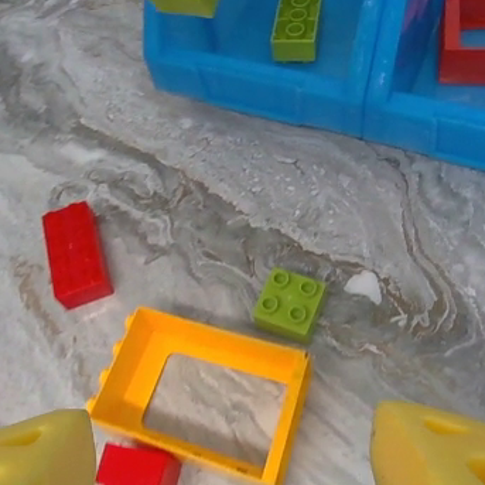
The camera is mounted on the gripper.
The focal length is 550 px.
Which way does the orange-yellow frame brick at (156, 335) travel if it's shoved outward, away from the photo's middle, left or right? left
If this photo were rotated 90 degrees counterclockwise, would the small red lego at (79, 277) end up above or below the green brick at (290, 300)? below
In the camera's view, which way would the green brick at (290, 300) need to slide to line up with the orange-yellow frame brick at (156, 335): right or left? left
